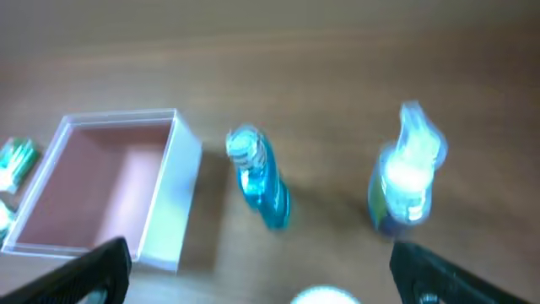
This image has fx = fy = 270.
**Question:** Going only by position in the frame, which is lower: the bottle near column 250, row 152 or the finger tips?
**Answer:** The finger tips.

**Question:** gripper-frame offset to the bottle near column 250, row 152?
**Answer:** Left: 1.6 cm / down: 2.7 cm / forward: 14.1 cm.

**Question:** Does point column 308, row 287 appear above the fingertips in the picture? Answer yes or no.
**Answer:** No.

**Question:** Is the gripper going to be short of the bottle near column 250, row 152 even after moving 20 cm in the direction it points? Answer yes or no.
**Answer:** No.

